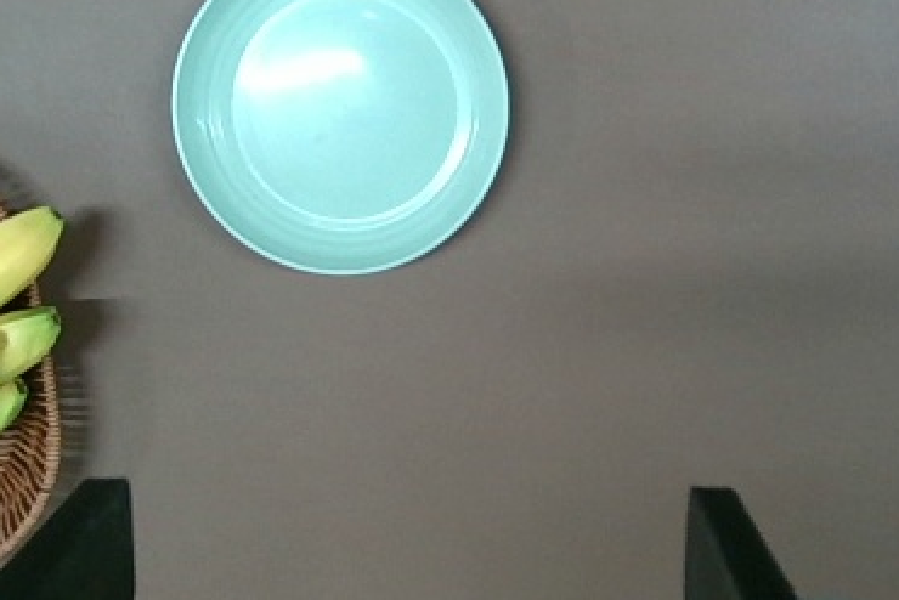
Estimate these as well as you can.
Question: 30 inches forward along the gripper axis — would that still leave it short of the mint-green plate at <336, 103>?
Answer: no

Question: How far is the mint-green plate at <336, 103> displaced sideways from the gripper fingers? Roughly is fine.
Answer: 7 centimetres left, approximately.

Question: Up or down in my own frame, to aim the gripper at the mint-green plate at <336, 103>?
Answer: Go up.

